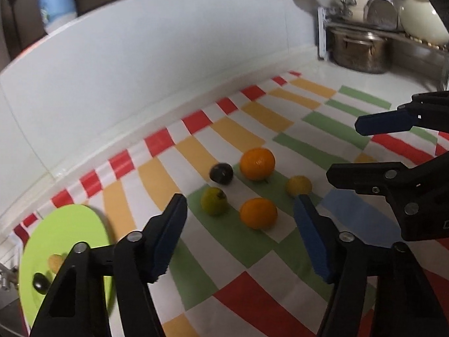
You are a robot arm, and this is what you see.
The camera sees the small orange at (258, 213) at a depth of 17cm.
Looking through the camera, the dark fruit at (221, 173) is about 22cm away.
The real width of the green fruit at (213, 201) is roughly 3cm.
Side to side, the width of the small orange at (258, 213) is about 3cm.
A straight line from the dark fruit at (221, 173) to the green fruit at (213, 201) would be 4cm long.
